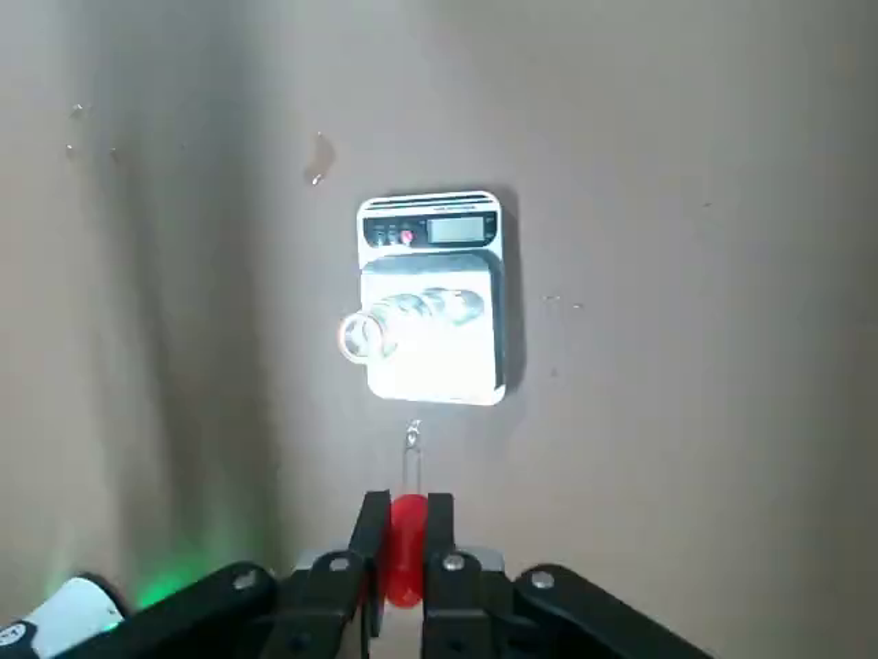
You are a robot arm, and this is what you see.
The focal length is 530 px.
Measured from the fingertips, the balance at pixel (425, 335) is 369 millimeters away.
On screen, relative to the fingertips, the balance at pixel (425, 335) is higher.
